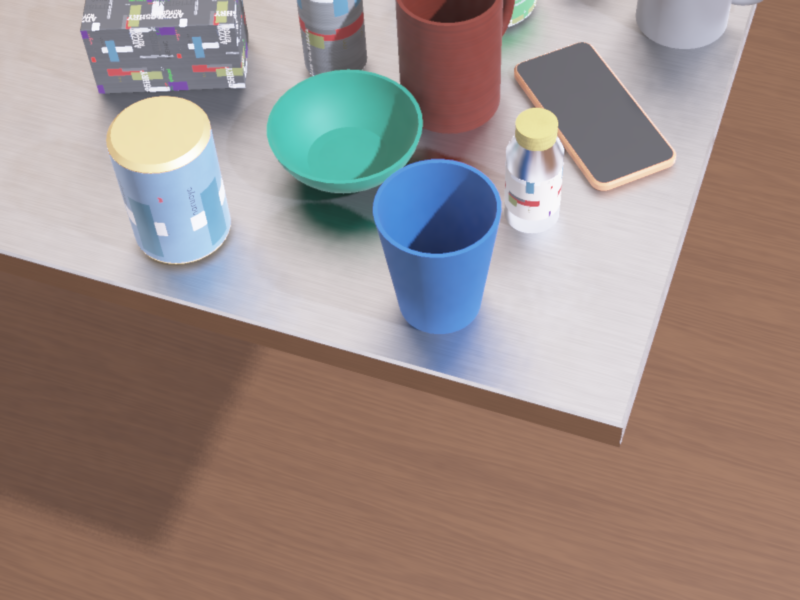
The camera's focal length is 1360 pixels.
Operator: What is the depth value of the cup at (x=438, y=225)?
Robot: 98.3 cm
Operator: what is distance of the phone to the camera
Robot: 109.3 cm
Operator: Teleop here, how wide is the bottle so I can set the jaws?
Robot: 4.1 cm
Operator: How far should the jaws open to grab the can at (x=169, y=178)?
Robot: 7.2 cm
